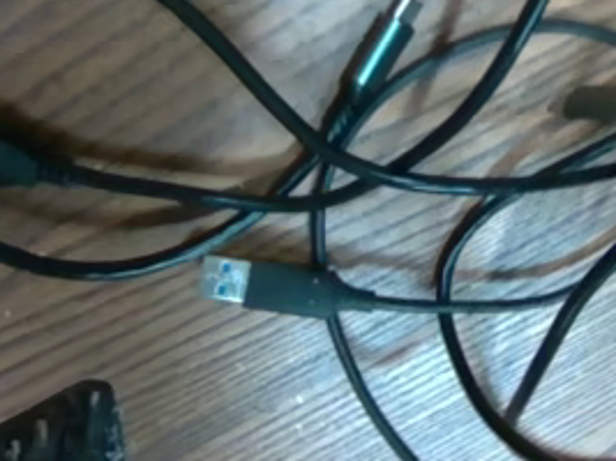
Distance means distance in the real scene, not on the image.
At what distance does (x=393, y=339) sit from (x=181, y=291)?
6.7 cm

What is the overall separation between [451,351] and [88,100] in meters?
0.133

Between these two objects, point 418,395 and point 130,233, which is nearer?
point 130,233

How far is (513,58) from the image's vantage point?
20.9cm

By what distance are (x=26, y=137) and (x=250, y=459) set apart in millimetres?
121

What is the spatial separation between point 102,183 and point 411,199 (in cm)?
8.5

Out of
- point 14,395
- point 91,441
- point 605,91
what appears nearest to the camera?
point 91,441

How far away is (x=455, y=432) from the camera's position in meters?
0.264

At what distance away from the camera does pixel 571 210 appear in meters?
0.235

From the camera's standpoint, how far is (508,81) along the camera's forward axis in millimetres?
216

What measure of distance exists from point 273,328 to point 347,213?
4.3 cm

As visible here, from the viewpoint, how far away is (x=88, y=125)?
0.693 feet

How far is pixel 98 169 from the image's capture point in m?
0.216

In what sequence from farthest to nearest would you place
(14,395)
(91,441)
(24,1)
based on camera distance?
(14,395), (24,1), (91,441)

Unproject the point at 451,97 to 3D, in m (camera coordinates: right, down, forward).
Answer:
(0.042, -0.039, 0.217)

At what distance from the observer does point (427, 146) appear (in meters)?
0.218

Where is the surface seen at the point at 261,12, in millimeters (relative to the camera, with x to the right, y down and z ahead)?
(-12, -58, 203)

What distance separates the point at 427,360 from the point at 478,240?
45 mm

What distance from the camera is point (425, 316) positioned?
0.803ft

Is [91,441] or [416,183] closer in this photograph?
[91,441]

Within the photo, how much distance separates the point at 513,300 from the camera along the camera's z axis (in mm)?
243

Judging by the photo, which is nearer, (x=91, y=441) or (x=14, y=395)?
(x=91, y=441)

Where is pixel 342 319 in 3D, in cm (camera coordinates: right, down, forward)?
(1.2, 2.7, 24.1)
